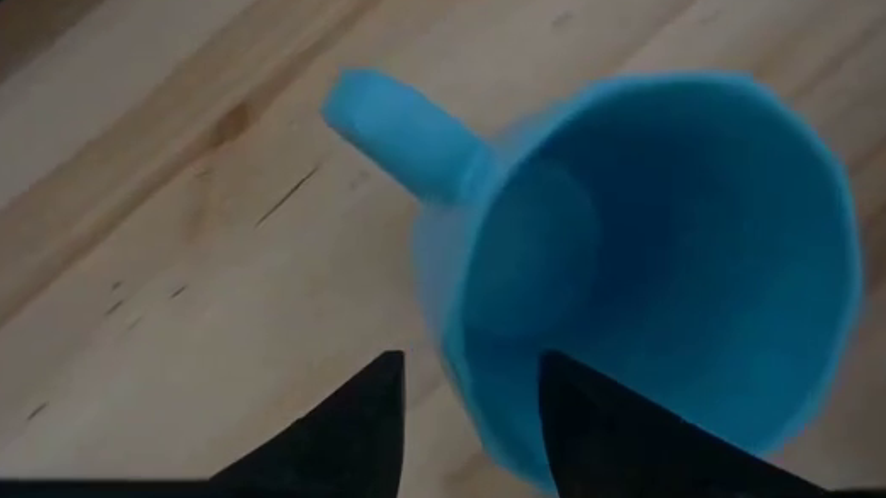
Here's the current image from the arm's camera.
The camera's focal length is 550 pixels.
How far are the pincers' tips from the handle?
A: 1.4 in
B: 2.1 in
B
